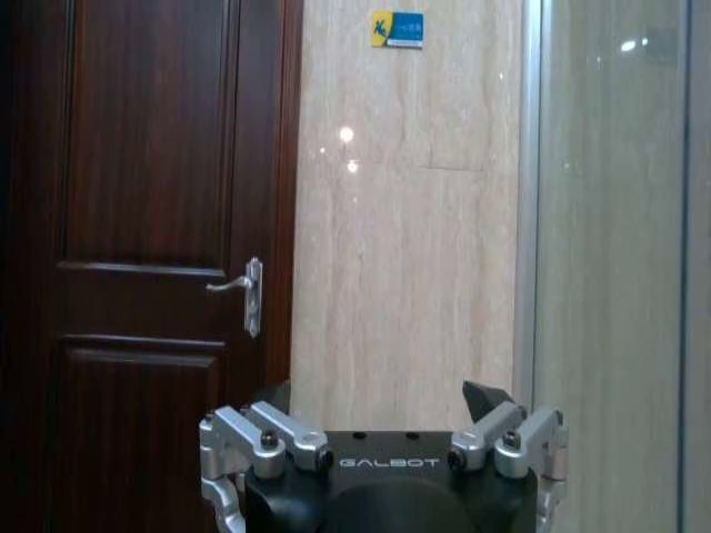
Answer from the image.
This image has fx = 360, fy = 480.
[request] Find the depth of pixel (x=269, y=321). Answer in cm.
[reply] 80 cm
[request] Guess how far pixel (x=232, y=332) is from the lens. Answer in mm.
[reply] 915 mm
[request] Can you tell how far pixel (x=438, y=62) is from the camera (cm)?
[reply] 83 cm
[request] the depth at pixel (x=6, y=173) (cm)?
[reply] 90 cm
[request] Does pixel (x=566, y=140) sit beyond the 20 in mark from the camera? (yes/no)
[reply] yes
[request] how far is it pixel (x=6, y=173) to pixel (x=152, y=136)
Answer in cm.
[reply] 36 cm
